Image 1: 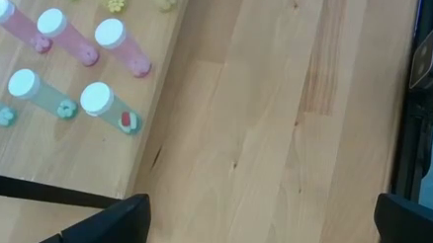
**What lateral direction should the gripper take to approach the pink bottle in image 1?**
left

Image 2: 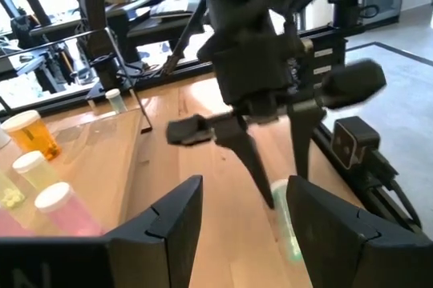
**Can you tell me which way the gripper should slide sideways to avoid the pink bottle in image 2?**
right

